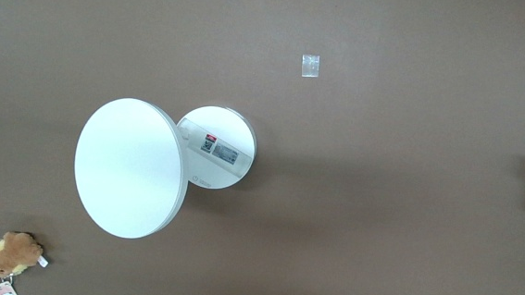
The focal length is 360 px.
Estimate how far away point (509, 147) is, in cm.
53.4
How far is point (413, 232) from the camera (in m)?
0.56
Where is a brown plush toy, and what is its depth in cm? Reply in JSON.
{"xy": [9, 255], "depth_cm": 54.0}
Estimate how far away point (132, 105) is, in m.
0.29
